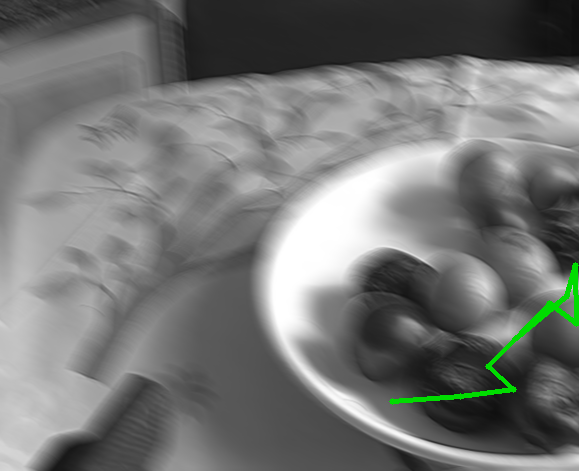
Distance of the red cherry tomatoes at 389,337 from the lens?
20.9 centimetres.
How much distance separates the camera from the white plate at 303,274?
28.4 centimetres.
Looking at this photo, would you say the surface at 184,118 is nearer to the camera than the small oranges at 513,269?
No.
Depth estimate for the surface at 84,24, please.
111.9 centimetres.
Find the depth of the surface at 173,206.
40.9 centimetres.
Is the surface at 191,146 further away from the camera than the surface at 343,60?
No.
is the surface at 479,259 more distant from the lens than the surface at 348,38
No.
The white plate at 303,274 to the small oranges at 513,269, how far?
11.1 centimetres.
